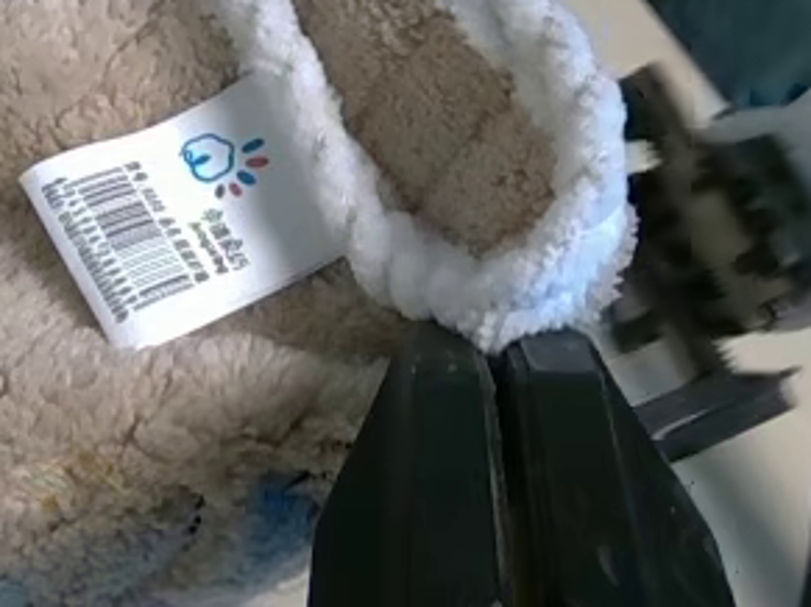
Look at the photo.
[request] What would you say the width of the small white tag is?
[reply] 40 millimetres
